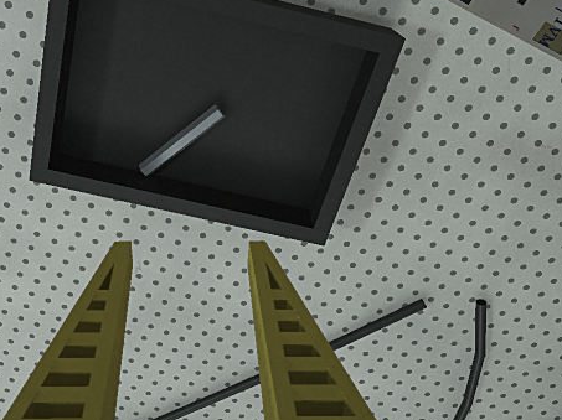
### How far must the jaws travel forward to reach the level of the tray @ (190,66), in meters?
0.104 meters.

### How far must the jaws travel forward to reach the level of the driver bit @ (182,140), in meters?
0.095 meters.

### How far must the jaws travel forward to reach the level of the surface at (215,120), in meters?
0.095 meters.

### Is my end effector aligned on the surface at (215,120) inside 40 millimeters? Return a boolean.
True

